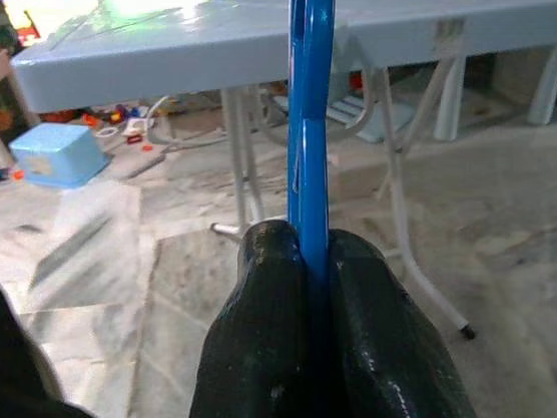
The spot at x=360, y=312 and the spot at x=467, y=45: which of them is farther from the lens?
The spot at x=467, y=45 lies farther out.

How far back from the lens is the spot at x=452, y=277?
The spot at x=452, y=277 sits about 1.023 meters away.

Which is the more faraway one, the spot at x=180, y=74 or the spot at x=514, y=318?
That would be the spot at x=514, y=318.

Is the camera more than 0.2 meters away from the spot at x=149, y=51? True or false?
True.

